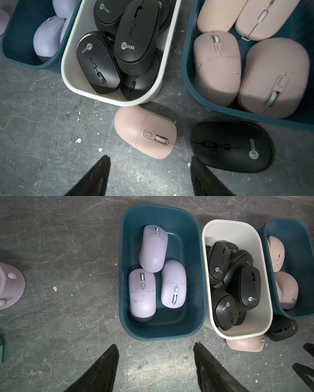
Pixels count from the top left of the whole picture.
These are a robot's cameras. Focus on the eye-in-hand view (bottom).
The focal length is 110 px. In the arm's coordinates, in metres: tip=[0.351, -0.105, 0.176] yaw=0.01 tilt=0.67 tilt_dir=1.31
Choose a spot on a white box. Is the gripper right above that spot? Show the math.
White box: pixel (238, 228)
Spot straight below the gripper: (143, 326)
Error right in the image ≈ 0.228 m
Error up in the image ≈ 0.218 m
Image right, in the arm's axes = (cos(yaw), sin(yaw)) = (cos(0.01), sin(0.01)) = (1.000, 0.010)
Image up, in the arm's axes = (-sin(yaw), cos(yaw)) = (-0.010, 1.000)
Move = error right × image right + error up × image up = 0.228 × (1.000, 0.010) + 0.218 × (-0.010, 1.000) = (0.226, 0.220) m
New position = tip + move = (0.351, -0.105) + (0.226, 0.220) = (0.577, 0.115) m
Distance to move = √(0.226² + 0.220²) = 0.315 m
Lined up (within 0.02 m)? 0.315 ≥ 0.02, so no
